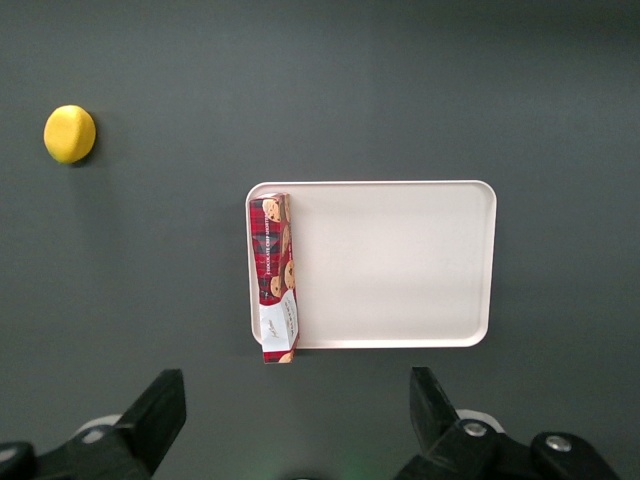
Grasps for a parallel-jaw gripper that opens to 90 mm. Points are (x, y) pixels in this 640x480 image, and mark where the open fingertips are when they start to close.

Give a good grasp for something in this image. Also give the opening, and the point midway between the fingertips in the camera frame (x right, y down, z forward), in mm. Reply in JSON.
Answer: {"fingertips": [[254, 281], [295, 280]], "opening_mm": 63, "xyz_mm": [-74, 55, 596]}

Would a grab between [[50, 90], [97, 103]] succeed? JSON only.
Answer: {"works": false, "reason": "misses"}

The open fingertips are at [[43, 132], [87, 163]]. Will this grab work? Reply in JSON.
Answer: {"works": true}

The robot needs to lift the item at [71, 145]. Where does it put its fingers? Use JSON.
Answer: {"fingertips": [[45, 122], [98, 146]]}

